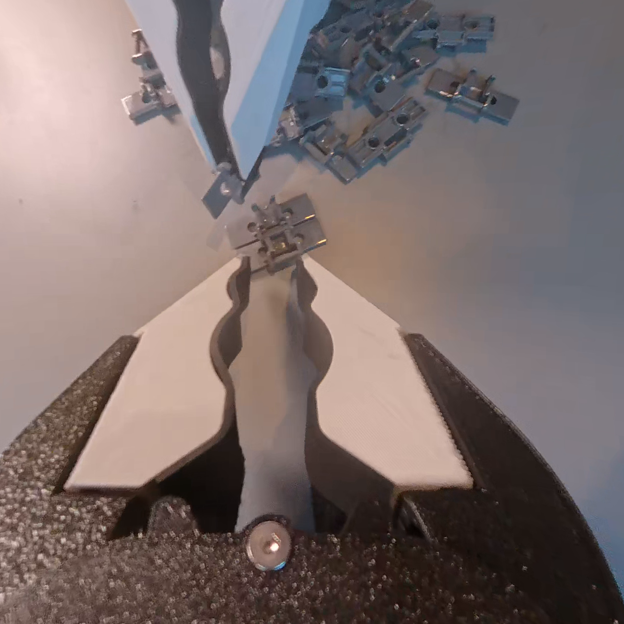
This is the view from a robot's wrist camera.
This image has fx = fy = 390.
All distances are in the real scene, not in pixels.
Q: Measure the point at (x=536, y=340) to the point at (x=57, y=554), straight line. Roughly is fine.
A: roughly 17 cm
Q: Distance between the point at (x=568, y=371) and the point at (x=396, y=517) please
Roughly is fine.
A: roughly 13 cm
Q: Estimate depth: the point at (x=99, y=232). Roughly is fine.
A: roughly 16 cm
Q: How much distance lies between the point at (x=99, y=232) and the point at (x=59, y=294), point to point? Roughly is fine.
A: roughly 3 cm
